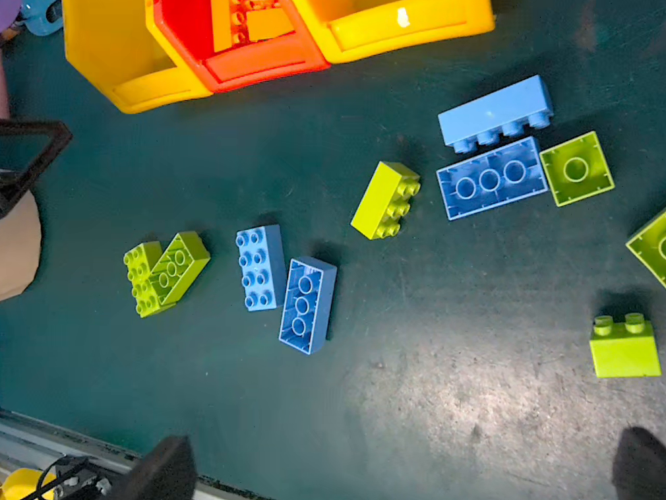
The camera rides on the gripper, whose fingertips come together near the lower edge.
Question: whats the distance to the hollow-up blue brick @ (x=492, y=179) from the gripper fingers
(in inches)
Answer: 8.4 in.

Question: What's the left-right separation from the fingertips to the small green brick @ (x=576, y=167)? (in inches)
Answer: Right: 4.4 in.

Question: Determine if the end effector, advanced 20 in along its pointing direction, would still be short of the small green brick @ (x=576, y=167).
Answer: No.

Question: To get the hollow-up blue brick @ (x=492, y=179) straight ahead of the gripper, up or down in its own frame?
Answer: Down.

